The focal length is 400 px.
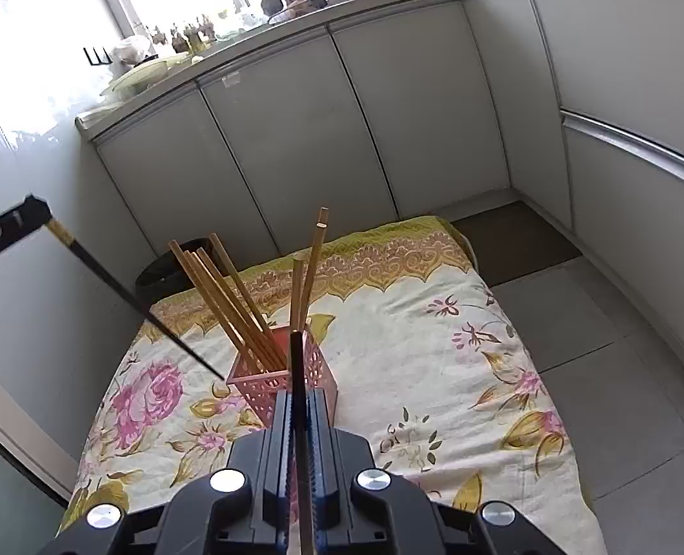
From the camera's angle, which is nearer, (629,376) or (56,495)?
(56,495)

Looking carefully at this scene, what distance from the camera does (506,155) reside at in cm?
117.9

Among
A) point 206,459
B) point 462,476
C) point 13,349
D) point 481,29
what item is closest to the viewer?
point 462,476

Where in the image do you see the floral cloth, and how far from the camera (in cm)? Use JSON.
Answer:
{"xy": [437, 370], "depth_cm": 41.8}

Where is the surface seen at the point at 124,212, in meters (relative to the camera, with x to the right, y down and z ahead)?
(-0.698, -0.224, 1.146)

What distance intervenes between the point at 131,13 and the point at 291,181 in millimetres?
1268

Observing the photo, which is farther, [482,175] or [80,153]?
[482,175]

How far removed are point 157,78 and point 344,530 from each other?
1494 millimetres

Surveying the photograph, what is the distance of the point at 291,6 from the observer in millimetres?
1278

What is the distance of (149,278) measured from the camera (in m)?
1.129

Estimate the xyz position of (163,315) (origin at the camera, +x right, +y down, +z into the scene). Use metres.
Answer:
(-0.352, 0.073, 0.731)

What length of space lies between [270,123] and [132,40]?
0.938m

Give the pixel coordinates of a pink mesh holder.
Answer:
(312, 372)

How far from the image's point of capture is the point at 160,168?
1.120 metres

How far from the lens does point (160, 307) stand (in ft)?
2.522

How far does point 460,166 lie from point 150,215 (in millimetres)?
1015

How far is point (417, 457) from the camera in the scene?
335 mm

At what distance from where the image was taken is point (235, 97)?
3.395 ft

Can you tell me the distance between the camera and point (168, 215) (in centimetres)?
120.1
